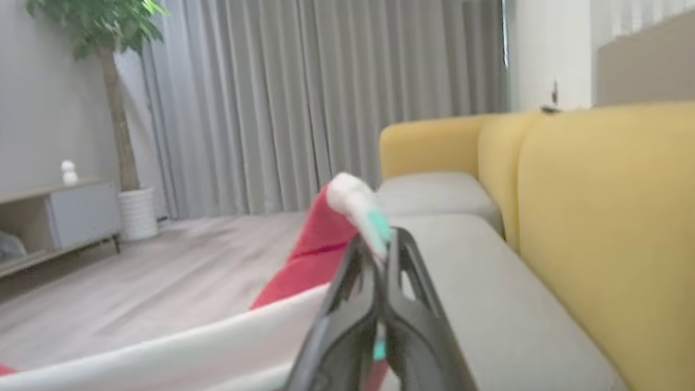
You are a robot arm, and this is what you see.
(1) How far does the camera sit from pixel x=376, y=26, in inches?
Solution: 139.4 in
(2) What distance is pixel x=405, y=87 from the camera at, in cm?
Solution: 357.5 cm
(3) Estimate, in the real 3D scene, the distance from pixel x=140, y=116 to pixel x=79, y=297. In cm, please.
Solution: 194.7 cm
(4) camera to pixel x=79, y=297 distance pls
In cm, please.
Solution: 221.7 cm
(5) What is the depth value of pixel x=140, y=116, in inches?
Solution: 148.3 in
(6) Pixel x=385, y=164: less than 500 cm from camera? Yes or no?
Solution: Yes
